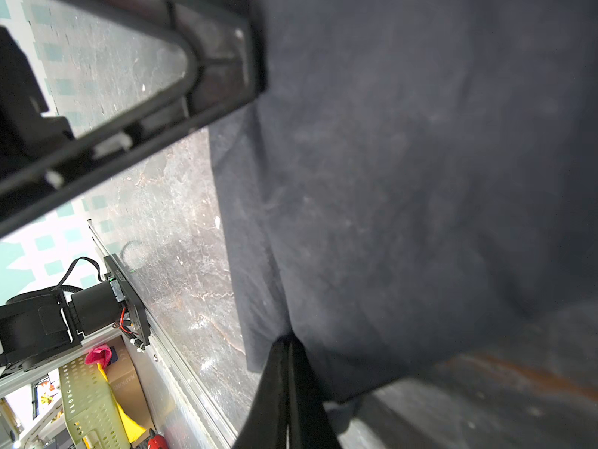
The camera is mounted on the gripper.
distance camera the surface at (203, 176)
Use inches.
~4.5 in
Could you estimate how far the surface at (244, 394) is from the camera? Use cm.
~15.6 cm
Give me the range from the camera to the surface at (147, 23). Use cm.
~4.4 cm
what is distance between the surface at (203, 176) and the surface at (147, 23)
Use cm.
~7.4 cm
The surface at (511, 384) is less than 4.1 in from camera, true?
yes
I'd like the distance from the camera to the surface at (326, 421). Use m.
~0.062 m
